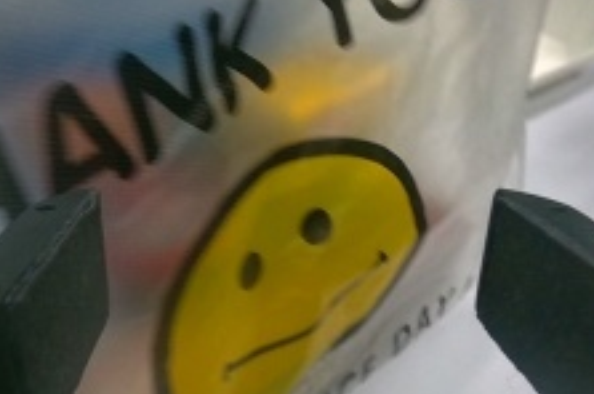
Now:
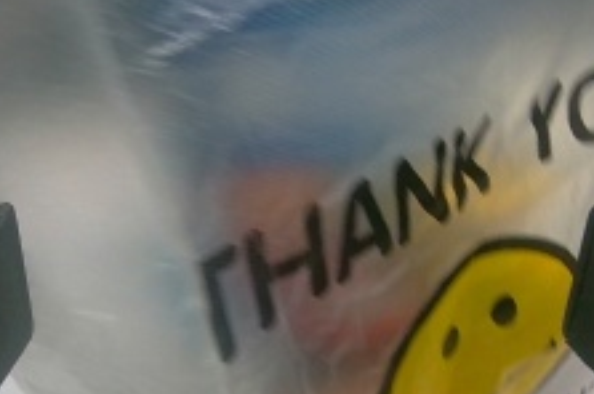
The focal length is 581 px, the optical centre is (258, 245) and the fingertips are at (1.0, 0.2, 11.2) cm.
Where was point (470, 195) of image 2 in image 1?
[244, 93]
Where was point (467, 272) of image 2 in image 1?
[258, 187]
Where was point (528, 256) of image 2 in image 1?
[338, 161]
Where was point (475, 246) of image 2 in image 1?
[264, 154]
